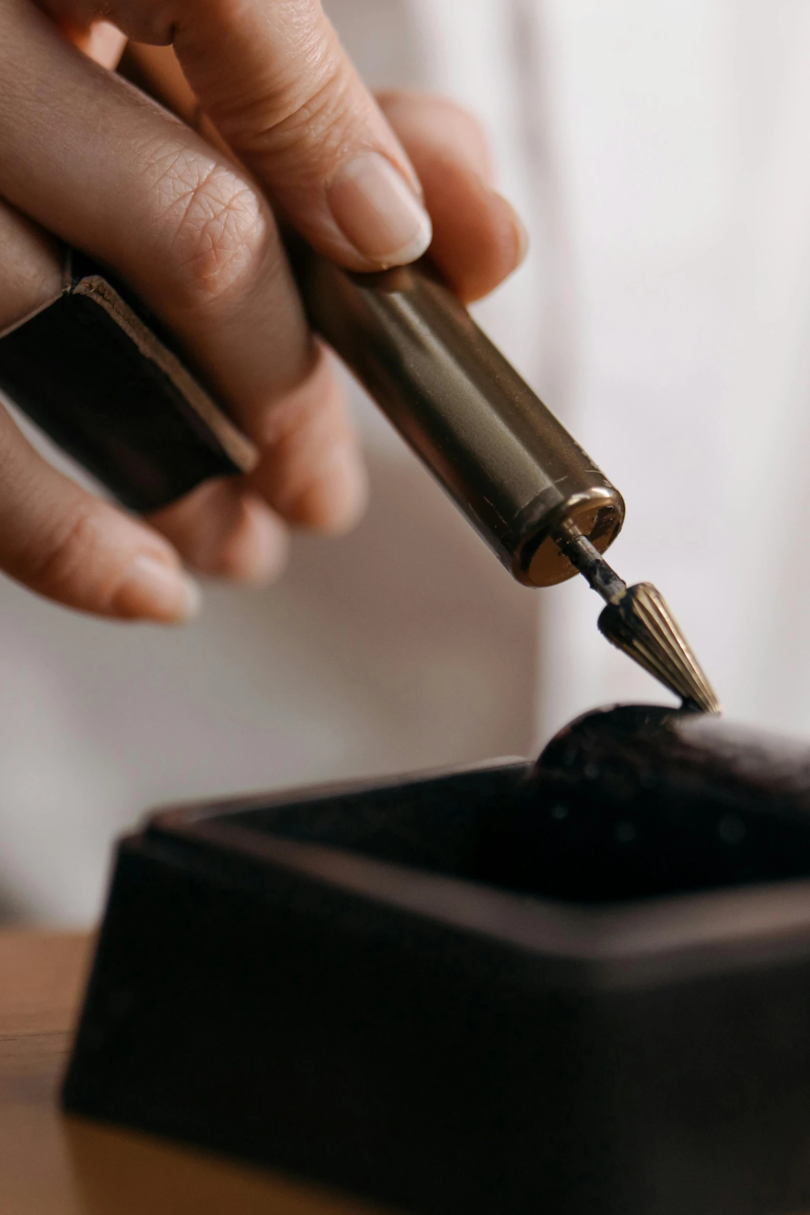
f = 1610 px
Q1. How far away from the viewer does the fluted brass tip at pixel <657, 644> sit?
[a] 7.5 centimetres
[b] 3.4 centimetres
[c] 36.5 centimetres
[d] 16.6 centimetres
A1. [d]

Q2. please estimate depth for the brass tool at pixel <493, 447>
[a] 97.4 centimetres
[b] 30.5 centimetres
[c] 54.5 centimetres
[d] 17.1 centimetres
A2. [d]

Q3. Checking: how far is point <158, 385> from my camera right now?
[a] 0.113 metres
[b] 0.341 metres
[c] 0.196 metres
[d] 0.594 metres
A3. [c]

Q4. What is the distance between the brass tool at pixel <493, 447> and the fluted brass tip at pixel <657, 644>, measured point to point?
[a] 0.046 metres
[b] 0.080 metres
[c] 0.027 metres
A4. [c]

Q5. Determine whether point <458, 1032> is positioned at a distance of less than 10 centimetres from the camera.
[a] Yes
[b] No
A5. [b]

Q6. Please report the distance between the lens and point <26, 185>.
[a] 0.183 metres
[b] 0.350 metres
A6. [a]

